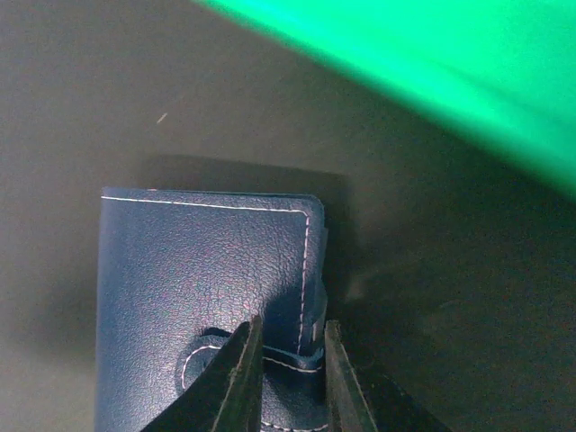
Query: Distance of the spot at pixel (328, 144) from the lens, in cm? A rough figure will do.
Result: I'd say 10 cm.
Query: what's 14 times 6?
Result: 14 times 6 is 84.
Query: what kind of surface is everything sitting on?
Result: a dark, plain flat surface
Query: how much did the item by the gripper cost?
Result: can't tell from the photo
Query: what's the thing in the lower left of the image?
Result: a stitched leather-look wallet or case
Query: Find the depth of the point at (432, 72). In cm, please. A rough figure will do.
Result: I'd estimate 9 cm.
